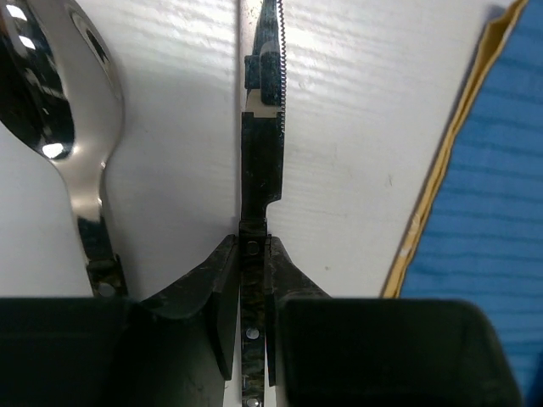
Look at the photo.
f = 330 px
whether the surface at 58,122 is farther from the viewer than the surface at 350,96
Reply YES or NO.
NO.

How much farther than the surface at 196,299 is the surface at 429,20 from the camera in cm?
5.4

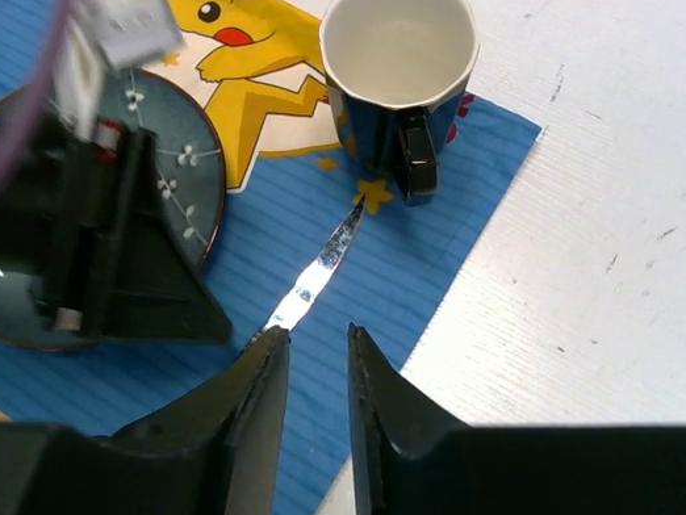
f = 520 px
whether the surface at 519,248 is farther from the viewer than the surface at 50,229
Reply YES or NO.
YES.

